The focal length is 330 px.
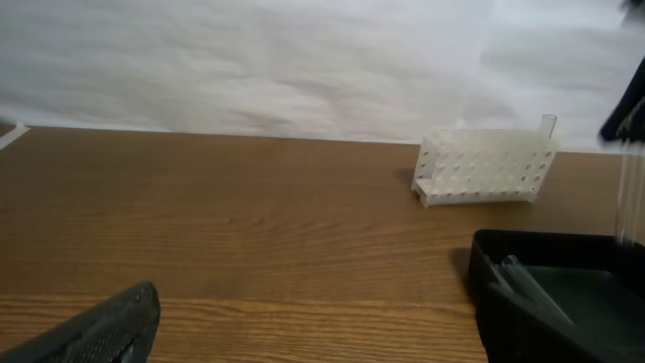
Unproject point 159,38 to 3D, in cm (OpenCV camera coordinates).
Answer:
(-26.7, -24.5, 55.1)

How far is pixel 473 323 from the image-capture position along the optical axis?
0.984ft

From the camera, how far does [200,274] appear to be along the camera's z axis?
0.332m

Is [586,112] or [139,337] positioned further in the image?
[586,112]

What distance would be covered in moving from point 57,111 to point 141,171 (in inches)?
11.04

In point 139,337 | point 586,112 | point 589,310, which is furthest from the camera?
point 586,112

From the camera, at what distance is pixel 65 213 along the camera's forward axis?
40.4 centimetres

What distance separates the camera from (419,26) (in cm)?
53.5

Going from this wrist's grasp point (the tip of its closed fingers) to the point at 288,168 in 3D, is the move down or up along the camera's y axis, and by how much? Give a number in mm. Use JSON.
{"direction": "up", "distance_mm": 58}

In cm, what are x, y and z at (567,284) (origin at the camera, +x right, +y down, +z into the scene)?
(26.5, 10.8, 34.0)

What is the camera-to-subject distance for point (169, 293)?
1.018 ft

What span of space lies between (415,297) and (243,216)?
8.92 inches

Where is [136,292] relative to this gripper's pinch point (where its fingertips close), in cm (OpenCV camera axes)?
(-4.9, -0.6, -0.8)

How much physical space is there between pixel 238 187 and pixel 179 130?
24.2cm

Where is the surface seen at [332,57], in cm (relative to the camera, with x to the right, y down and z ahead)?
(2.7, -21.5, 56.1)

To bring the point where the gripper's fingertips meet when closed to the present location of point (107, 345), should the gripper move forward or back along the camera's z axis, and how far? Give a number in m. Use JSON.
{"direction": "back", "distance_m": 0.019}

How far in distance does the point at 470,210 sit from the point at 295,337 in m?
0.307

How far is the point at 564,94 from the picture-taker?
59.4 centimetres

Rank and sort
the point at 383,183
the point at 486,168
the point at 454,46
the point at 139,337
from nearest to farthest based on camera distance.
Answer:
1. the point at 139,337
2. the point at 486,168
3. the point at 383,183
4. the point at 454,46

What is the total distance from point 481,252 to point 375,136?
0.358 meters

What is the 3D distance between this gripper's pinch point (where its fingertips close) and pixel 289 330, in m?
0.210

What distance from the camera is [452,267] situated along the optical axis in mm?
359

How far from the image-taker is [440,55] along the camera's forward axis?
21.95 inches

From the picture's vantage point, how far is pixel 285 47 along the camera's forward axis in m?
0.553

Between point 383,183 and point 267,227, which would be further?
point 383,183

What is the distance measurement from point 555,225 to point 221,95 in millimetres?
565
